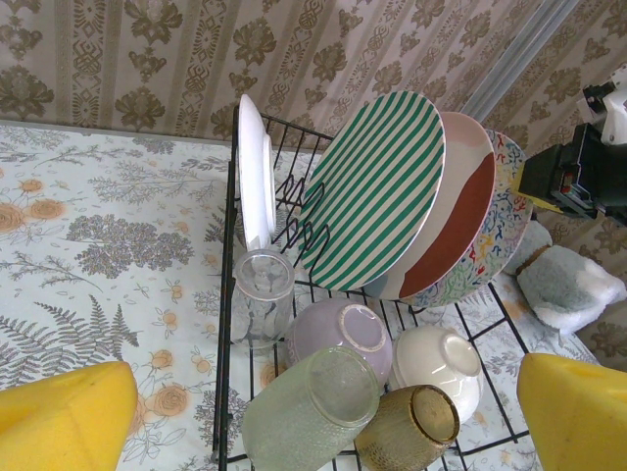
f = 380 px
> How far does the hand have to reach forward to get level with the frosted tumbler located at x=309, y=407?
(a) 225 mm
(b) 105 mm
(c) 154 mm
b
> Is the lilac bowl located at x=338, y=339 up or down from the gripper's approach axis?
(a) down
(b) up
a
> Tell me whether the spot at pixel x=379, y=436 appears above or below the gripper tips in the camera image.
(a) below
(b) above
a
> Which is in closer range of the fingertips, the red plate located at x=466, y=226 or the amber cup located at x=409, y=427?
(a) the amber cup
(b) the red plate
a
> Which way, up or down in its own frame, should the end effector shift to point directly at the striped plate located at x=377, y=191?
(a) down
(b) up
a
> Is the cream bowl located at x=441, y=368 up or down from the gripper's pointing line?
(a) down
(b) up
a
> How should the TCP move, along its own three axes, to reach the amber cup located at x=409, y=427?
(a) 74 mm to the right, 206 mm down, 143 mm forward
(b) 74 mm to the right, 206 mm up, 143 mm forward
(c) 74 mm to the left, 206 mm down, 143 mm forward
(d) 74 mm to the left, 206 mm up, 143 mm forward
a
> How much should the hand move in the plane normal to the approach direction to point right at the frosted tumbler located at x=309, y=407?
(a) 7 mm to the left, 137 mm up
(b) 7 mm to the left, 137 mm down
b
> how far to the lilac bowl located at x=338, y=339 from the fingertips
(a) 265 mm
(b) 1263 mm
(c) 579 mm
a
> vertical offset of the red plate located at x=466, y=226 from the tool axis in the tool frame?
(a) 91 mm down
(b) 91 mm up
a
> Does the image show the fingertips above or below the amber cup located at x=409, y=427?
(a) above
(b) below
a
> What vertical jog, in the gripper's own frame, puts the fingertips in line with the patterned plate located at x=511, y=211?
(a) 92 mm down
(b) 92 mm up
a
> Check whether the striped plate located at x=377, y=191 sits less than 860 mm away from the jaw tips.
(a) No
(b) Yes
b
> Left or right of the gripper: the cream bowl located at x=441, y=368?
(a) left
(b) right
b
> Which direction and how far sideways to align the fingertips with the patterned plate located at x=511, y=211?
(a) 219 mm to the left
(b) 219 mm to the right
b
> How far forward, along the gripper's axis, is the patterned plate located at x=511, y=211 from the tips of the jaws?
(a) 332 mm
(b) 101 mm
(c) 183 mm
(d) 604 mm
a
